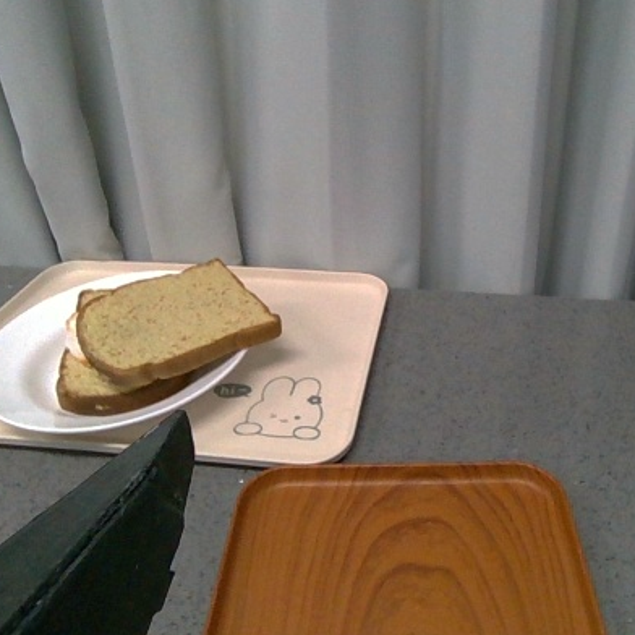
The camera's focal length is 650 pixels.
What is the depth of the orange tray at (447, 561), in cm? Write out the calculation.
Physical span: about 22.5 cm
Edges: (222, 562), (583, 562)
Apparent span = 583 - 222 = 361 px
Depth = focal length * physical span / apparent span = 650 * 22.5 / 361 = 40.5 cm
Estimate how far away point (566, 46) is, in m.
0.59
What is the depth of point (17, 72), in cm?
58.5
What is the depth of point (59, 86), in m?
0.61
